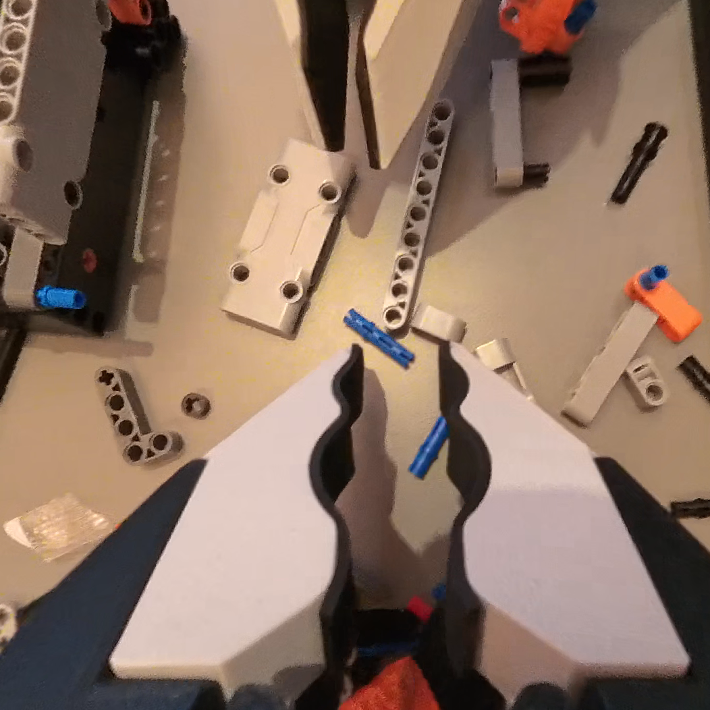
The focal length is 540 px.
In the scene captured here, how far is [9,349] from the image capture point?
0.587ft

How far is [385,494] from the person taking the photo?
160 mm

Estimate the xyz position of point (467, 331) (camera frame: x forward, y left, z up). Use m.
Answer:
(0.165, -0.035, 0.006)

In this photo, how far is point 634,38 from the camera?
0.175m

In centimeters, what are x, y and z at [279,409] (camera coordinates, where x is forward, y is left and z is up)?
(10.8, 1.4, -1.1)

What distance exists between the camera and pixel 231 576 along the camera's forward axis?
0.237 ft

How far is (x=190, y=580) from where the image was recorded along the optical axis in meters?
0.072

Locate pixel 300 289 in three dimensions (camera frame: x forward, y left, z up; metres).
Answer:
(0.167, 0.015, 0.018)

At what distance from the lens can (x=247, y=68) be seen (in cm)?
18.9

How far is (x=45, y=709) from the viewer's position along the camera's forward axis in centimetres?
5.8

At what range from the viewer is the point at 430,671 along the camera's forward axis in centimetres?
14.6

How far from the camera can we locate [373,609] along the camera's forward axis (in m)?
0.153
